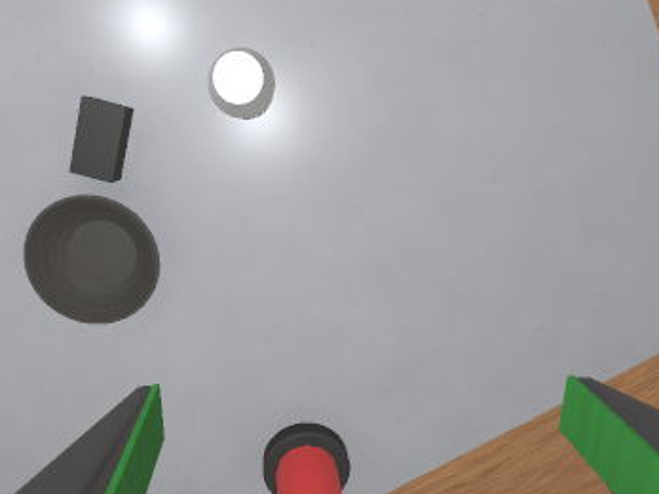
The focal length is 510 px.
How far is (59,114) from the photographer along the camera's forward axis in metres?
0.431

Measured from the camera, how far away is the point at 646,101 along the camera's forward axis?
0.493 meters

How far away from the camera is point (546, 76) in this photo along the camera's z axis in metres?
0.477

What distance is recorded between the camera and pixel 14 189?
44.0cm

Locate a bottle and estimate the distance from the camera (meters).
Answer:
(242, 82), 0.308 meters

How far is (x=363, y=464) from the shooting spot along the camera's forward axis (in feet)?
1.799

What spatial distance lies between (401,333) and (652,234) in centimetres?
25.8

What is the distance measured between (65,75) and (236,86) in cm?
21.1

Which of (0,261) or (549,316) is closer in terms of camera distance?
(0,261)

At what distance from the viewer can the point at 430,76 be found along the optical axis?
464mm

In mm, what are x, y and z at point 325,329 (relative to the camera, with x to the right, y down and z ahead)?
(-5, 82, 507)

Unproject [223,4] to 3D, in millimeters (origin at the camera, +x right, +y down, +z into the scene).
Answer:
(-90, -201, 429)

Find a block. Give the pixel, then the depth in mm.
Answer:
(101, 139), 414 mm

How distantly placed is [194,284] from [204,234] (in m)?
0.049

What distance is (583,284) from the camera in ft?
1.735

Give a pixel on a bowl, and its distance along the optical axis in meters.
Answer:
(92,259), 0.459 meters

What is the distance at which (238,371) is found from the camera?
50.6 cm

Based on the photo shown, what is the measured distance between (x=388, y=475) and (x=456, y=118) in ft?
1.225
